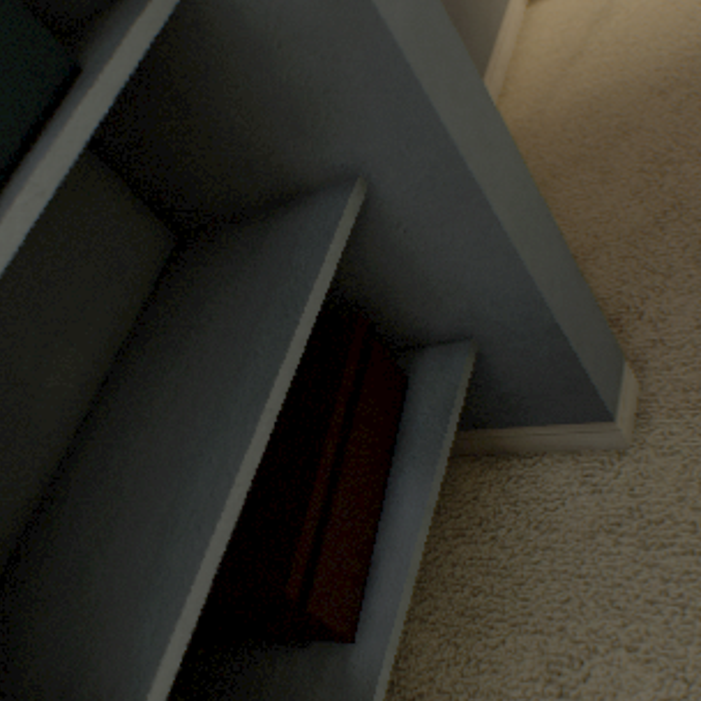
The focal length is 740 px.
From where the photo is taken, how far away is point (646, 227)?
59.2 inches

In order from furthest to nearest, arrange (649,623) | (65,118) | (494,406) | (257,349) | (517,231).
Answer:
(494,406) → (649,623) → (517,231) → (257,349) → (65,118)

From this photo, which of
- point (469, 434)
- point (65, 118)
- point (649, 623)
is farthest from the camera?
point (469, 434)

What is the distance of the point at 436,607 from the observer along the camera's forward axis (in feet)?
3.94

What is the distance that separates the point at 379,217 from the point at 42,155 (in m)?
0.47

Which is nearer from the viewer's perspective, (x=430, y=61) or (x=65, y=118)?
(x=65, y=118)

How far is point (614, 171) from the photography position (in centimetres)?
165

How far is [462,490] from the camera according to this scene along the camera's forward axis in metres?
1.33

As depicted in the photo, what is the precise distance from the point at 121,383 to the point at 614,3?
5.67 feet

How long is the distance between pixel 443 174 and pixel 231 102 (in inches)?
10.1

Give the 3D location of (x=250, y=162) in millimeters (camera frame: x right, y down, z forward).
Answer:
(-131, -229, 940)

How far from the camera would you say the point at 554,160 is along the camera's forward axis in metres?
1.79

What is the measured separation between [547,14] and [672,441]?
4.82 feet

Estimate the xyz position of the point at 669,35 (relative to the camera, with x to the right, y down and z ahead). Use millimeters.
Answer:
(695, -689, 1845)

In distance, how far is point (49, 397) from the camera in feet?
2.91

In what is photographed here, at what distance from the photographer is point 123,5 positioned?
0.75m

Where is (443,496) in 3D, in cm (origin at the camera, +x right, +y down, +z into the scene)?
(16, 27, 134)

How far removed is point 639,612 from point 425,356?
1.51ft

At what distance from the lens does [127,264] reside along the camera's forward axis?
102 cm

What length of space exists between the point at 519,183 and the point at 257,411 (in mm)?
467

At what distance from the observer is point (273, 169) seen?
939 millimetres

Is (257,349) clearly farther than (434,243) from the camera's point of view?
No

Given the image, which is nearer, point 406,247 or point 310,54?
point 310,54
